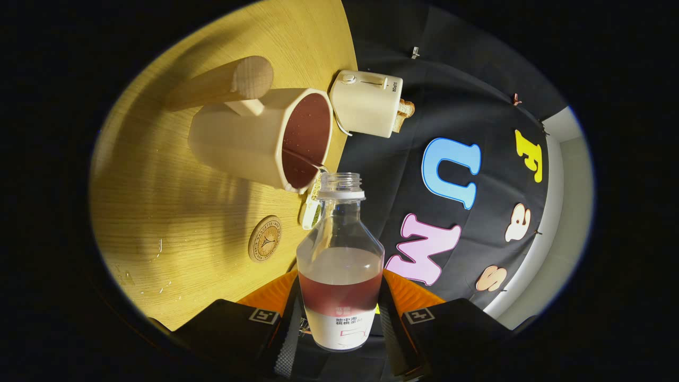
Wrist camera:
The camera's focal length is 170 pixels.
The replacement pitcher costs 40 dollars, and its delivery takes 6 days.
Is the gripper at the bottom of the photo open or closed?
The gripper is closed around a bottle.
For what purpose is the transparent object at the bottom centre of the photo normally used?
Holding liquids
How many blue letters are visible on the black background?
There is one blue letter.
Which is closer to the camera if you compare the bottle at (340, 265) and the spot at (231, 298)?
The bottle at (340, 265).
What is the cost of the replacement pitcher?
40 dollars
